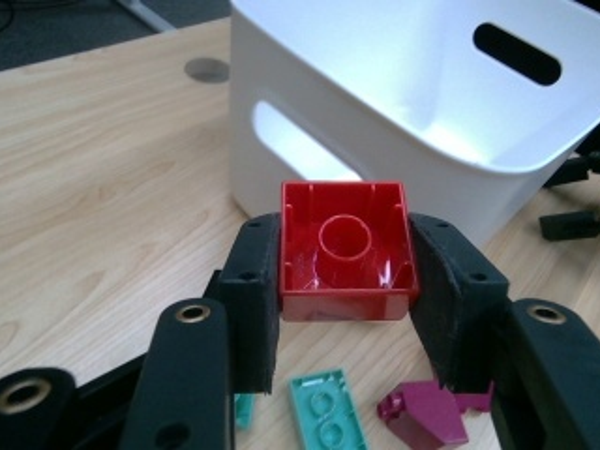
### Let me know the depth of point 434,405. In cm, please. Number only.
20.8

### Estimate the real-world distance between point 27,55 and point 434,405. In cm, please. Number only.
172.2

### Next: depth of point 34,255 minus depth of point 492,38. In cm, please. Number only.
-18.9

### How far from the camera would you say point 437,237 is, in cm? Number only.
9.0

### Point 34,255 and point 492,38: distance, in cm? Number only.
47.8

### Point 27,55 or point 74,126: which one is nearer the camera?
point 74,126

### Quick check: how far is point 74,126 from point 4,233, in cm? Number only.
11.3

